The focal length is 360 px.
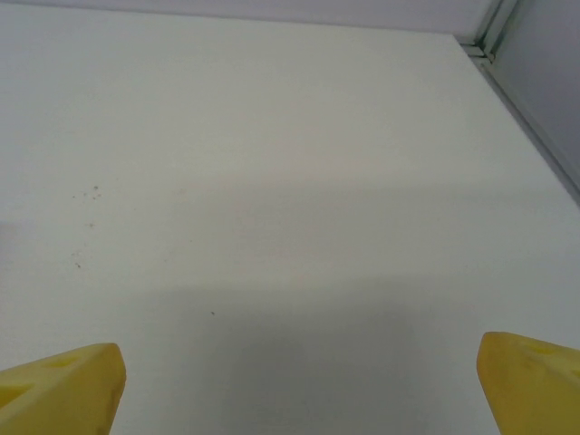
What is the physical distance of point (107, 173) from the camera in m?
0.229

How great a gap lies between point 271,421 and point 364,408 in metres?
0.043

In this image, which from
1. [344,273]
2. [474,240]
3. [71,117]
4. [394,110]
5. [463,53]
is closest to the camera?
[344,273]

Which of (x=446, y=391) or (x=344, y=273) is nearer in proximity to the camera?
(x=446, y=391)

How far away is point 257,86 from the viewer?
0.997ft

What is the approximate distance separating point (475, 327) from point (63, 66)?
36.0 cm

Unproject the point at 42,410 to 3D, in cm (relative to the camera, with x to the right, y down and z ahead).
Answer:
(-4.8, 3.7, 6.7)

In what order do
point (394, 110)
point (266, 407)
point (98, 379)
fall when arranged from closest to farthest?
1. point (98, 379)
2. point (266, 407)
3. point (394, 110)

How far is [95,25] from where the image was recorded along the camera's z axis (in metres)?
0.338

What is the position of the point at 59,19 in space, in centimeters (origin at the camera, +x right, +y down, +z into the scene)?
(-22.4, -19.1, 33.8)

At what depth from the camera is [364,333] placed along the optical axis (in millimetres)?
182

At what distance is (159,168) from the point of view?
0.237 m

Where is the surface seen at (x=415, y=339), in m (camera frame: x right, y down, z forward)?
(0.064, 0.063, 0.183)

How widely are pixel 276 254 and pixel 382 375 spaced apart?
0.276ft

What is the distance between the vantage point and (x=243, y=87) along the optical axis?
0.987 ft

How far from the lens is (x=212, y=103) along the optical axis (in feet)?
0.929

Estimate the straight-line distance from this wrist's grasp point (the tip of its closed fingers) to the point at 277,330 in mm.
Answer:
88

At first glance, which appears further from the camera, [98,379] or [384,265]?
[384,265]

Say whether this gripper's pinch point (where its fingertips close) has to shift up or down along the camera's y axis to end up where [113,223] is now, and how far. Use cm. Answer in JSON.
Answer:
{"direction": "up", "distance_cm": 3.2}

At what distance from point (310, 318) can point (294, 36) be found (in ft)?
0.978

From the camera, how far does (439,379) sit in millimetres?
171

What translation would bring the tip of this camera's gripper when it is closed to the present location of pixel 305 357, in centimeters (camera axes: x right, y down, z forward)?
(0.6, 3.3, 7.8)

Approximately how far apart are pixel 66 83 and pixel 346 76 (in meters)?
0.237

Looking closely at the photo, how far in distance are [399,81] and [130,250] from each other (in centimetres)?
27.5

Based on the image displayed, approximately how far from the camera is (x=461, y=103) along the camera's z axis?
31.9 centimetres

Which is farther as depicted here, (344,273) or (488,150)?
(488,150)

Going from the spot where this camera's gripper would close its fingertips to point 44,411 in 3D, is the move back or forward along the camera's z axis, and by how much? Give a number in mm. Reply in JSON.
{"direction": "back", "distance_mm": 26}
